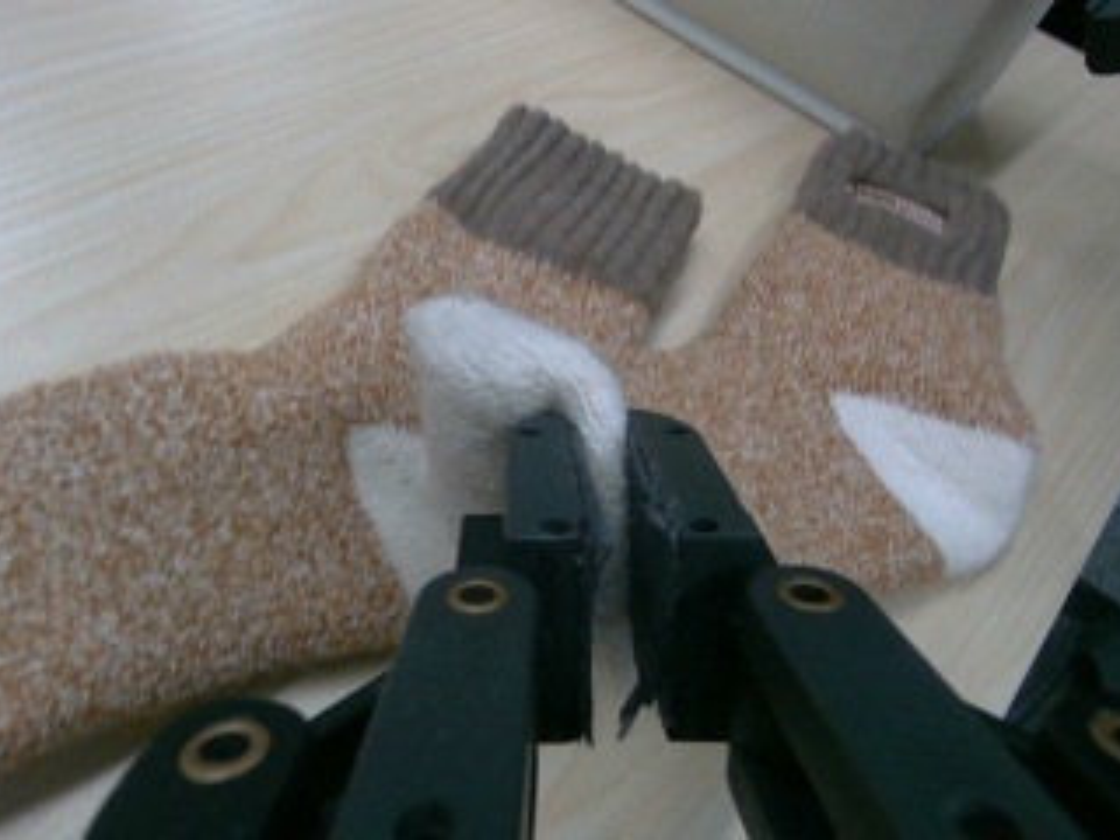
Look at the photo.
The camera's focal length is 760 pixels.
the ribbed cuff seen at [547, 194] len (cm) = 7.9
the ribbed cuff seen at [547, 194] range from camera (cm) = 25.5
